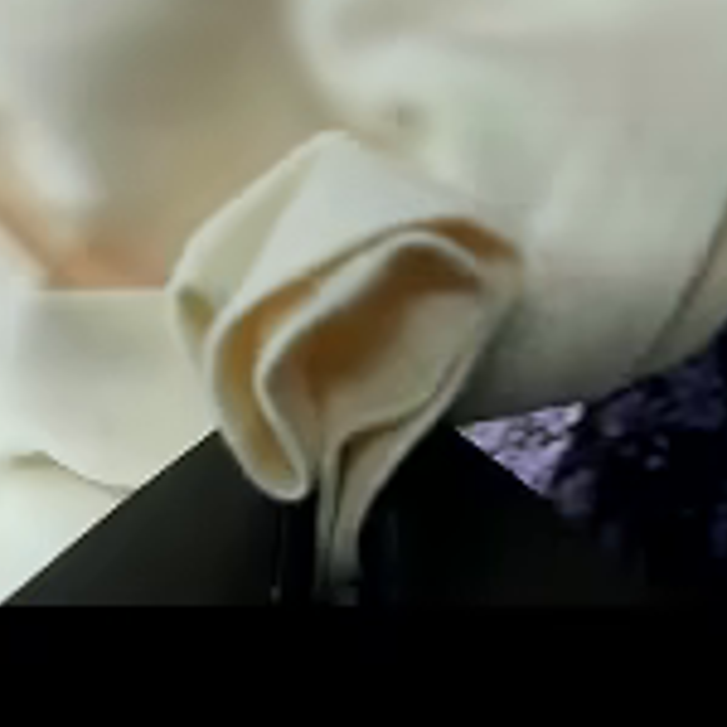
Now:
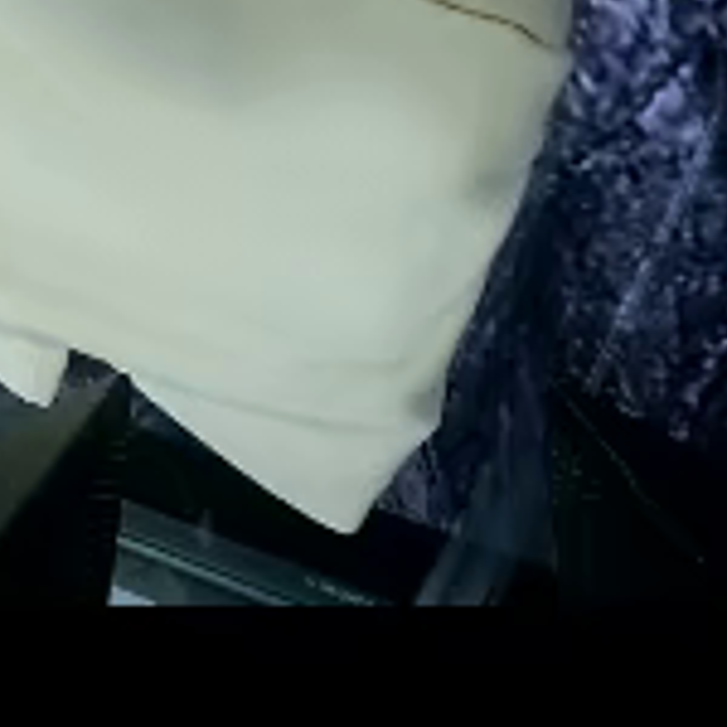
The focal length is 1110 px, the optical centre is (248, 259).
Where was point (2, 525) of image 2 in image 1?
on the gripper
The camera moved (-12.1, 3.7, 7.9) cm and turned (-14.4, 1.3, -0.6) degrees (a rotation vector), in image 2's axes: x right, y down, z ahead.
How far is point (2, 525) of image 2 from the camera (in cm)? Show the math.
Same point in image 1: it moves with the camera, so can't triangulate
Depth ≈ 13.0 cm
